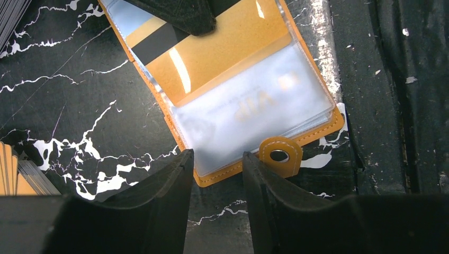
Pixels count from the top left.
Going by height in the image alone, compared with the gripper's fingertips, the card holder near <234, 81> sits higher.
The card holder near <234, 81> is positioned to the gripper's right.
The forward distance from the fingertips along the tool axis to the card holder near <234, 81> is 2.8 centimetres.
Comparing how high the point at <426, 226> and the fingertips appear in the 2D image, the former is lower.
